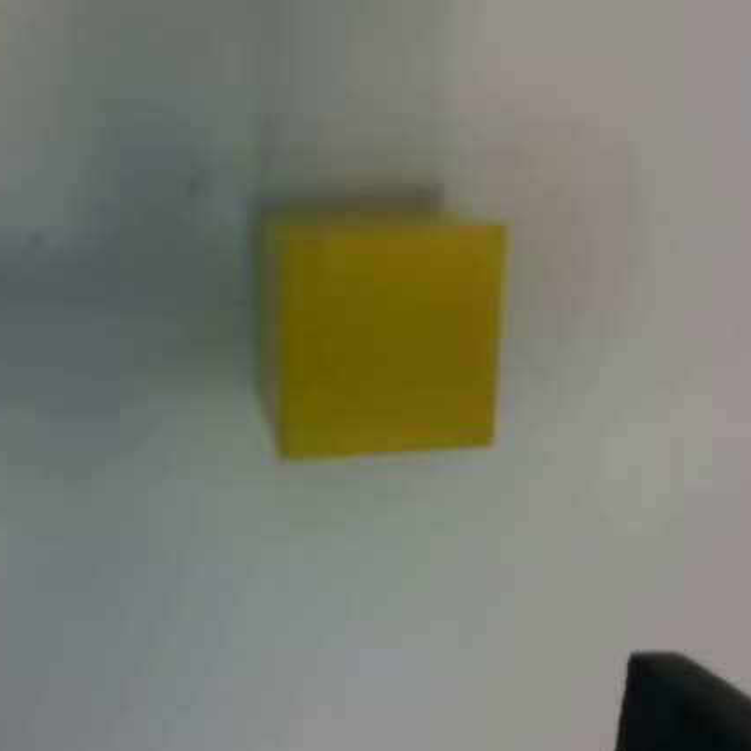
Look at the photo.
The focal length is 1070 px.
With the gripper as reference, the yellow cube at (x=383, y=335) sits to the right.
The forward offset of the yellow cube at (x=383, y=335) from the gripper's fingertips along the gripper's pointing direction is 7.7 centimeters.
